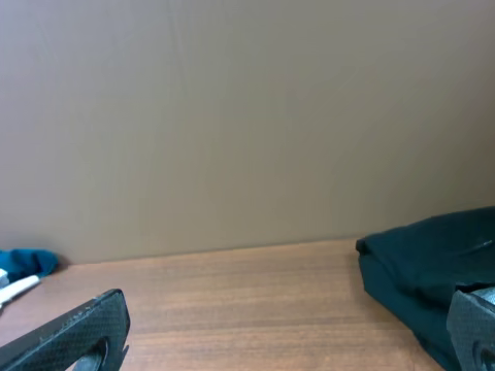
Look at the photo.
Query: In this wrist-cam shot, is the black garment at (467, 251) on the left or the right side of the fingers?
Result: right
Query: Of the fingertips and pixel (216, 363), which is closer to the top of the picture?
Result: the fingertips
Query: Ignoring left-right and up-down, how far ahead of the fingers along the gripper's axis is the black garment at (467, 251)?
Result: 31.0 cm
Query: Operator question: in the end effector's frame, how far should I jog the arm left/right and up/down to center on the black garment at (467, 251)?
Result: 23.5 cm right; 20.5 cm down
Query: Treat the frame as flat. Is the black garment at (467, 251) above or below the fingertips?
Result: above
